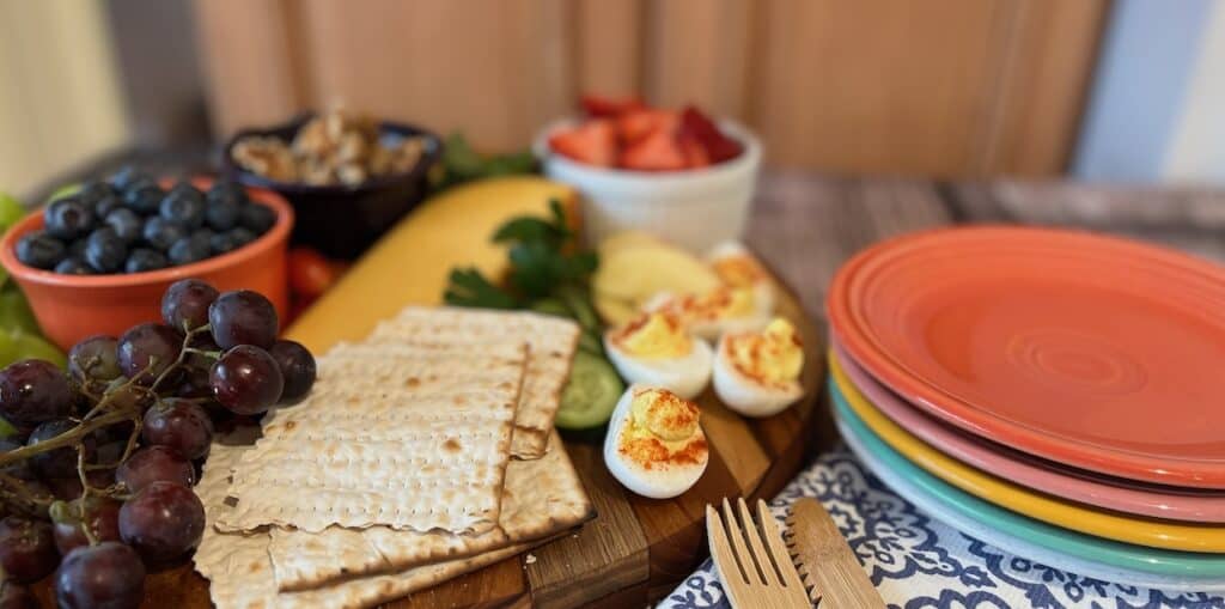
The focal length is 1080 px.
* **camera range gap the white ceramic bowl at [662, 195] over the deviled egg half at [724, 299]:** 7.6 centimeters
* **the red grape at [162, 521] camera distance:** 31.8 centimeters
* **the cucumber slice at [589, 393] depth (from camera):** 41.4 centimeters
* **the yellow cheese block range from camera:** 49.6 centimeters
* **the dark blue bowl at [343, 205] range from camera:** 50.2 centimeters
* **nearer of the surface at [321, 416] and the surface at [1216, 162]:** the surface at [321, 416]
